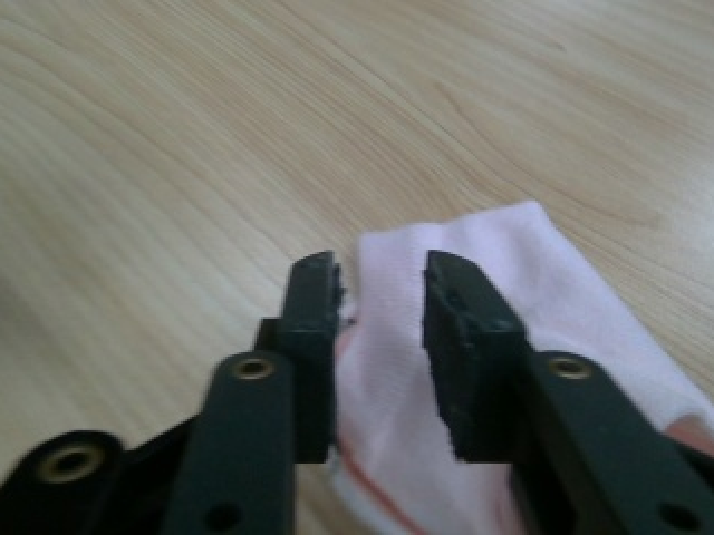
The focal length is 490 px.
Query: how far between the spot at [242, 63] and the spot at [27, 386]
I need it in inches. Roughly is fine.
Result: 6 in
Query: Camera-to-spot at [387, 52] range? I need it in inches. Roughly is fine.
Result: 8 in
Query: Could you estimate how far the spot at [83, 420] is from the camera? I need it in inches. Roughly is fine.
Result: 5 in
